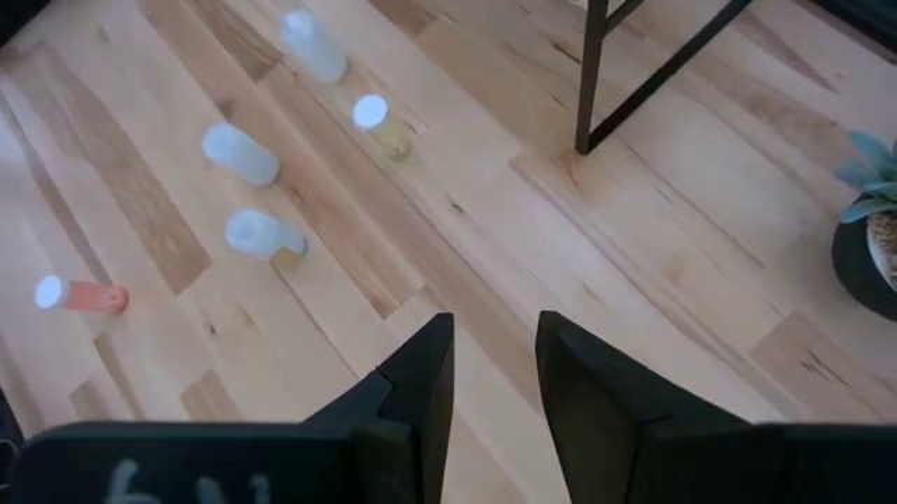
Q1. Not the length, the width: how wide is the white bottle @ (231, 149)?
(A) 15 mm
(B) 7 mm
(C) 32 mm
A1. (C) 32 mm

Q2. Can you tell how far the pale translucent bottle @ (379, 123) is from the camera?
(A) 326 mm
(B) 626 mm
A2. (A) 326 mm

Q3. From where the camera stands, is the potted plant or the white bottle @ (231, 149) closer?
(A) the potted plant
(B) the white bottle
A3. (A) the potted plant

